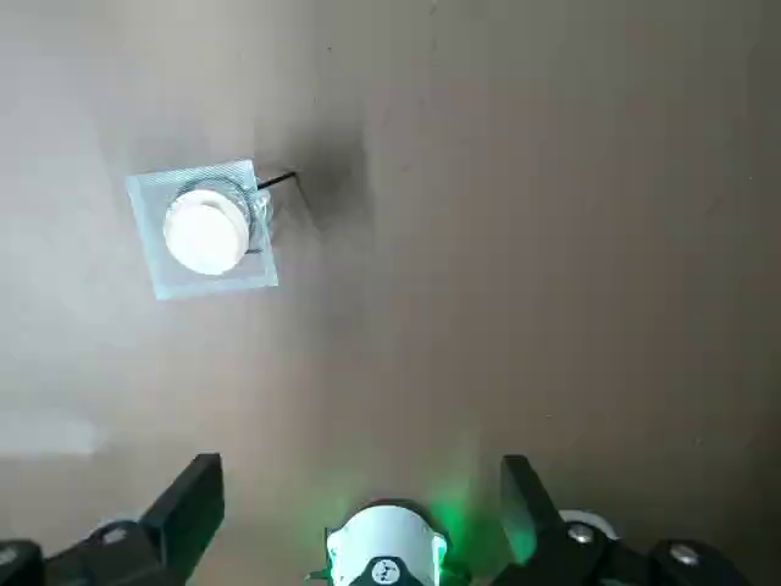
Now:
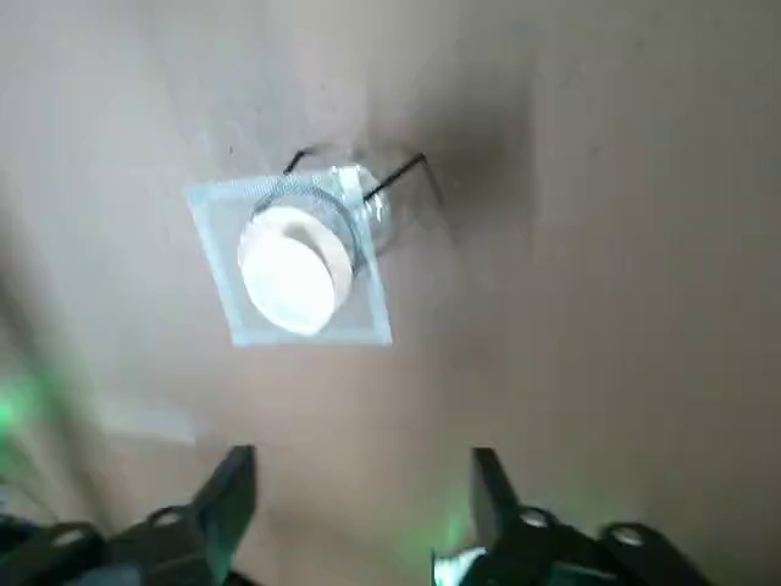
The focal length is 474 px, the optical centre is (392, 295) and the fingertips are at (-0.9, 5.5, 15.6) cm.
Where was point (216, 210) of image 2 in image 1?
[149, 193]
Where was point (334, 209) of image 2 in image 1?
[237, 189]
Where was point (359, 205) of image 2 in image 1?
[254, 190]
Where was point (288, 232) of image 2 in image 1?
[205, 203]
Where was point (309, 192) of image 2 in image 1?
[219, 179]
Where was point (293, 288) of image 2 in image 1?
[208, 241]
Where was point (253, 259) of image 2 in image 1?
[176, 226]
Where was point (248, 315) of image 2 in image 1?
[168, 274]
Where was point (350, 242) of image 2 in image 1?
[248, 211]
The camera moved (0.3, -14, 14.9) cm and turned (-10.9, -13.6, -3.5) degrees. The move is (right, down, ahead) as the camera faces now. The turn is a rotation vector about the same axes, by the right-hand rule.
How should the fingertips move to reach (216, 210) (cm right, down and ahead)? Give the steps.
In image 1: (149, 193)
Lens distortion: small
Without the rotation = (149, 193) rotated by (10.9, 13.6, 3.5) degrees = (277, 95)
Shift in y = 95 - 210 = -115 px
Pixels from centre = 95 - 295 = -200 px
Depth = (focal length * move down - pixels from centre * move ahead) / shift = (474 * (-14) - (-200) * 14.9) / (-115) = (-6636 - (-2980)) / (-115) = -3656 / (-115) = 31.8 cm
Right of the camera = (x - centre x) * depth / focal length = (216 - 392) * 31.8 / 474 = -11.8 cm
Down from the camera = (y - centre y) * depth / focal length = (210 - 295) * 31.8 / 474 = -5.7 cm
From the fingertips = (right, down, depth) - fingertips = (-11.8, -5.7, 31.8) - (-0.9, 5.5, 15.6) = (-10.9, -11.2, 16.2) cm
Would the fingertips close on that exact spot? no
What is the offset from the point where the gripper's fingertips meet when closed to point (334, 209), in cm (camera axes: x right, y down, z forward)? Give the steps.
In image 1: (237, 189)
Lens distortion: small
Without the rotation = (237, 189) rotated by (10.9, 13.6, 3.5) degrees = (359, 90)
Shift in y = 90 - 209 = -119 px
Pixels from centre = 90 - 295 = -205 px
Depth = (focal length * move down - pixels from centre * move ahead) / shift = (474 * (-14) - (-205) * 14.9) / (-119) = (-6636 - (-3054.5)) / (-119) = -3581.5 / (-119) = 30.1 cm
Right of the camera = (x - centre x) * depth / focal length = (334 - 392) * 30.1 / 474 = -3.7 cm
Down from the camera = (y - centre y) * depth / focal length = (209 - 295) * 30.1 / 474 = -5.5 cm
From the fingertips = (right, down, depth) - fingertips = (-3.7, -5.5, 30.1) - (-0.9, 5.5, 15.6) = (-2.8, -11.0, 14.5) cm
Would the fingertips close on that exact spot? no
